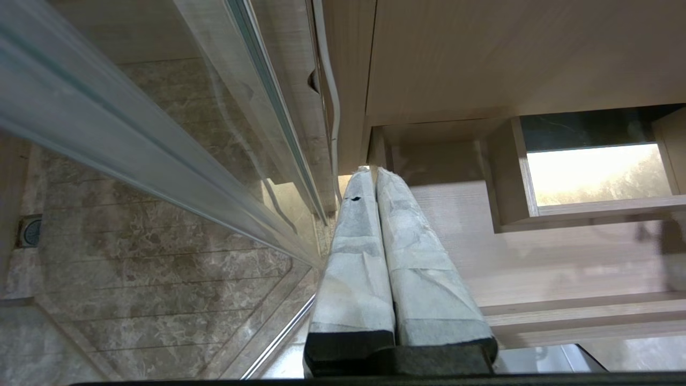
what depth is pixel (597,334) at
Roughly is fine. 49 centimetres or so.
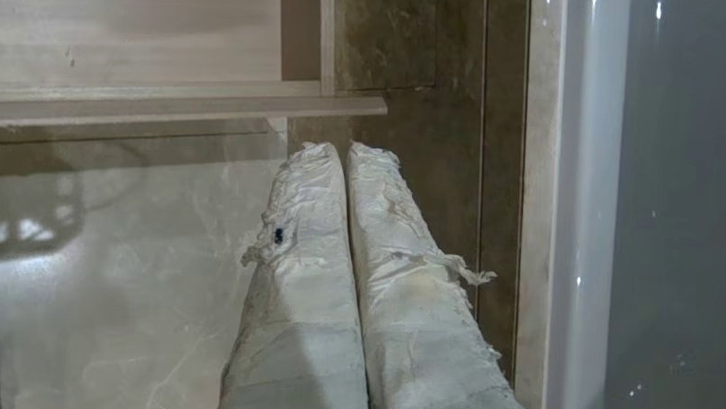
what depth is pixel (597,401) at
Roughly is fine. 62 centimetres or so.
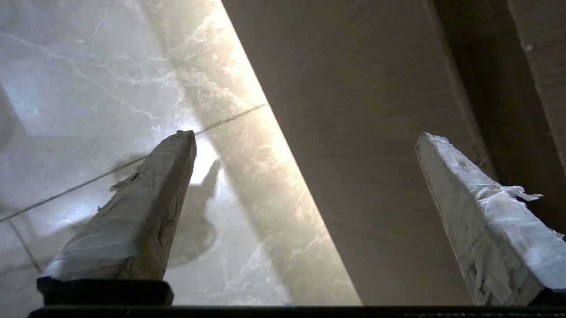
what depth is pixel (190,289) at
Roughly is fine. 53 centimetres or so.
